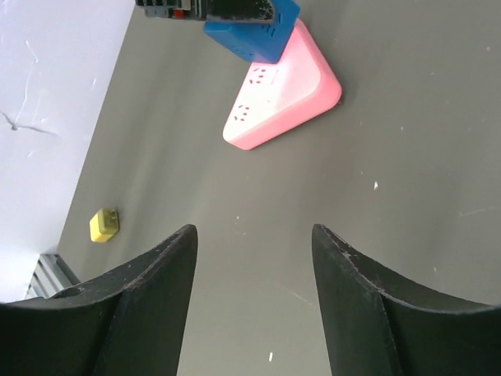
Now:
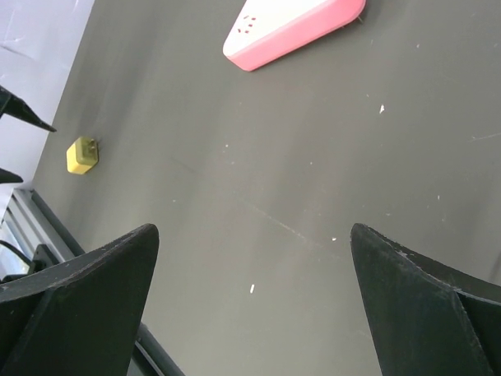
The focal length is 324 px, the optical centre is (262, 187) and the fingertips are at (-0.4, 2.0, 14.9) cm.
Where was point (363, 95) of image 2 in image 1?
[355, 172]
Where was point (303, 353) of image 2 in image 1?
out of view
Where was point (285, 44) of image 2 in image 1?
[278, 128]
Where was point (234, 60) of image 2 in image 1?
[234, 143]
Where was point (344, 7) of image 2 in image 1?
[325, 98]
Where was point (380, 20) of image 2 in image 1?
[358, 102]
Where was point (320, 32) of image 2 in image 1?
[307, 117]
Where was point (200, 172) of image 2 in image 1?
[215, 244]
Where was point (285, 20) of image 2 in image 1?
[274, 112]
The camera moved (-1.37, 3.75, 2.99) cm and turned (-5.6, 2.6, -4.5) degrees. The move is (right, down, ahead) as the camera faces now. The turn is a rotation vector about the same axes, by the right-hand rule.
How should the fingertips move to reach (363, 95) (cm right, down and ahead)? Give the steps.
Match in image 1: (355, 172)
Lens distortion: small
With the camera's turn undone = (355, 172) rotated by (5.6, -2.6, 4.5) degrees = (342, 147)
Shift in y = 147 - 95 = 52 px
Pixels from centre = 147 - 187 = -40 px
Depth = (focal length * move down - pixels from centre * move ahead) / shift = (324 * 3.75 - (-40) * 2.99) / 52 = (1215 - (-119.6)) / 52 = 1334.6 / 52 = 25.7 cm
Right of the camera = (x - centre x) * depth / focal length = (363 - 262) * 25.7 / 324 = 8.0 cm
Down from the camera = (y - centre y) * depth / focal length = (95 - 187) * 25.7 / 324 = -7.3 cm
From the fingertips = (right, down, depth) - fingertips = (8.0, -7.3, 25.7) - (-0.4, 2.0, 14.9) = (8.4, -9.3, 10.8) cm
If I closed now, would that point be between the fingertips? no
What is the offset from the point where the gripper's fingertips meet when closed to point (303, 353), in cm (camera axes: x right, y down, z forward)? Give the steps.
Match in image 1: out of view, so can't triangulate
Estimated depth ≈ 25.2 cm
Right of the camera ≈ 3.2 cm
Down from the camera ≈ 13.1 cm
From the fingertips = (right, down, depth) - fingertips = (3.2, 13.1, 25.2) - (-0.4, 2.0, 14.9) = (3.6, 11.1, 10.3) cm
If I closed now, would that point be between the fingertips? no
